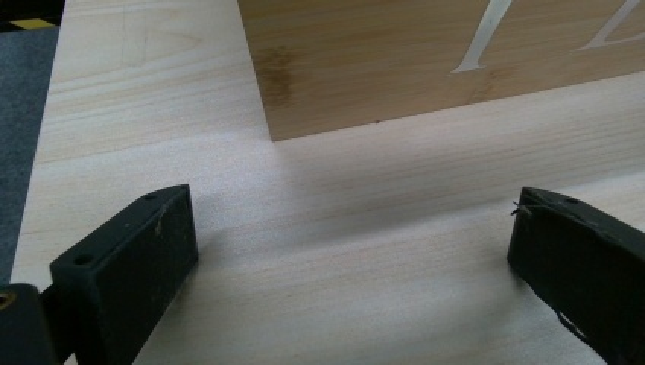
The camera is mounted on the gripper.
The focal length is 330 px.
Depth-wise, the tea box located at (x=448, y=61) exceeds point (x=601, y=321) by 1.3 inches.
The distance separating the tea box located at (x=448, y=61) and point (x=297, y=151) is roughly 2.1 inches.
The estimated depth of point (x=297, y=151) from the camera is 4.4 inches.
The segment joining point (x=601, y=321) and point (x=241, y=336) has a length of 3.1 inches.
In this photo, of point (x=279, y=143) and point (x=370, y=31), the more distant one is point (x=279, y=143).
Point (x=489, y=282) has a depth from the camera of 3.6 inches.
